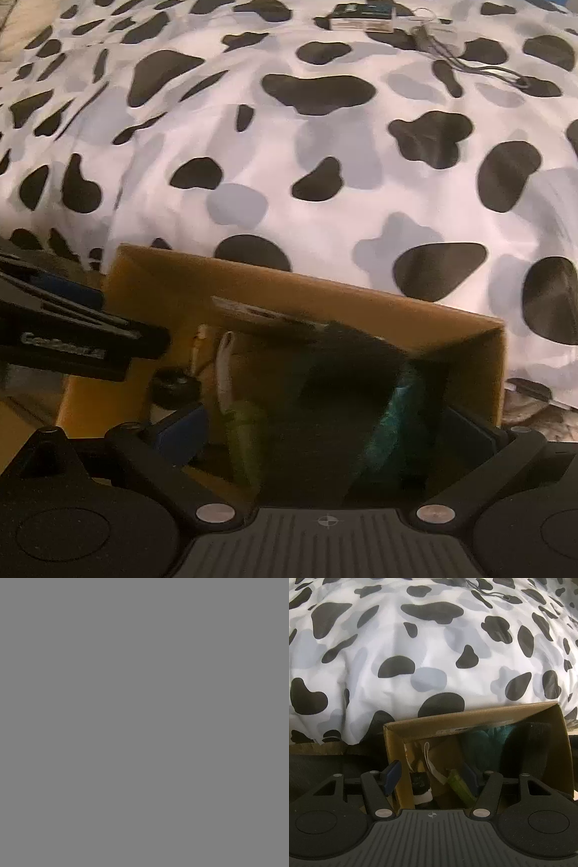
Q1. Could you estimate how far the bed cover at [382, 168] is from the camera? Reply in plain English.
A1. Close to 259 mm.

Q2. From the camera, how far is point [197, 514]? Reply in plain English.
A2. It's roughly 55 mm from the lens.

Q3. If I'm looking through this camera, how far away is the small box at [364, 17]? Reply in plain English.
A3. It's roughly 341 mm from the lens.

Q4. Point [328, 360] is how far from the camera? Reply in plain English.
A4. 179 mm, roughly.

